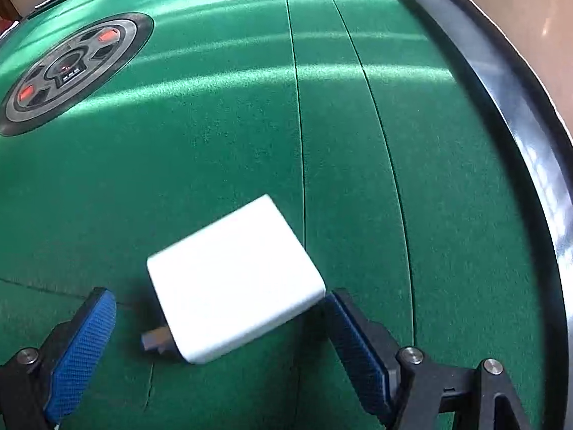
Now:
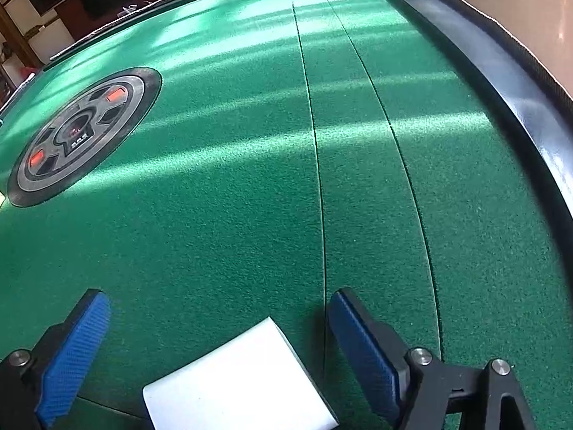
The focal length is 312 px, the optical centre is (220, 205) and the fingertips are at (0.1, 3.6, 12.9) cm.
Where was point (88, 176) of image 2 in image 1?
[82, 103]
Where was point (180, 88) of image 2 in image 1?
[172, 29]
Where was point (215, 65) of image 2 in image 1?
[205, 12]
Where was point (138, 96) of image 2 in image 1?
[131, 36]
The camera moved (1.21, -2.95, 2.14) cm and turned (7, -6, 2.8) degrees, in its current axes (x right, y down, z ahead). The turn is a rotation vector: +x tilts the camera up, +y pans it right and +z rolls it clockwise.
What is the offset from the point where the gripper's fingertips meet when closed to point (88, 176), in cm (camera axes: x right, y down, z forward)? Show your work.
In image 1: (82, 103)
Lens distortion: too large to triangulate
Estimated depth ~ 25.1 cm
Right of the camera ~ -11.3 cm
Down from the camera ~ -2.6 cm
From the fingertips = (right, down, depth) - fingertips = (-11.3, -2.6, 25.1) - (0.1, 3.6, 12.9) = (-11.4, -6.2, 12.2) cm
Would closing now pinch that exact spot? no
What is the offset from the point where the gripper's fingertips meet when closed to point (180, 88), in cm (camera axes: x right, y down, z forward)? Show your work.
In image 1: (172, 29)
Lens distortion: too large to triangulate
Estimated depth ~ 28.5 cm
Right of the camera ~ -3.9 cm
Down from the camera ~ -11.4 cm
From the fingertips = (right, down, depth) - fingertips = (-3.9, -11.4, 28.5) - (0.1, 3.6, 12.9) = (-4.0, -15.0, 15.6) cm
Would closing now pinch that exact spot? no
